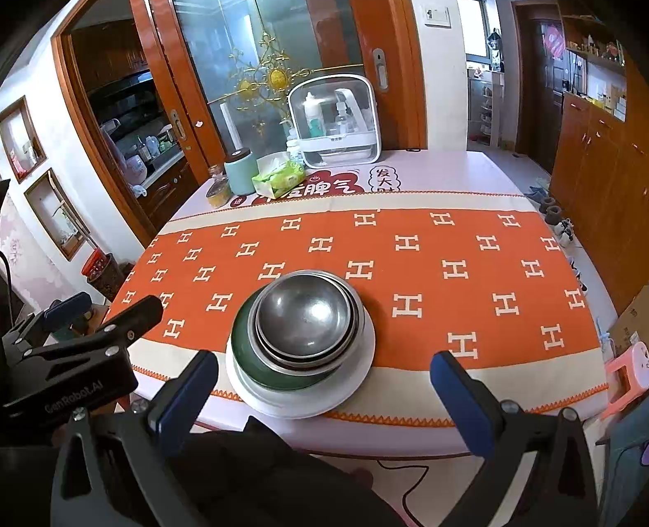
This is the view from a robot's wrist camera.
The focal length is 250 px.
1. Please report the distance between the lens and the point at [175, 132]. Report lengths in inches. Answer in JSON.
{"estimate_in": 34.9}
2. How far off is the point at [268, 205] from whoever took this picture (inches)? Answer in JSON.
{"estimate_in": 27.1}
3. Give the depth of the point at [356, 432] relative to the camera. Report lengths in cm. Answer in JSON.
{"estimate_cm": 26.3}
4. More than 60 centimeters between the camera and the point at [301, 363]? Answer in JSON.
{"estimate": false}
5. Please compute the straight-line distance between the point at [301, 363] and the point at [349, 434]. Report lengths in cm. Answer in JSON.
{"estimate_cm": 11.6}
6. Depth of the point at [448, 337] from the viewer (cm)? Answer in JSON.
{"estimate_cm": 32.6}
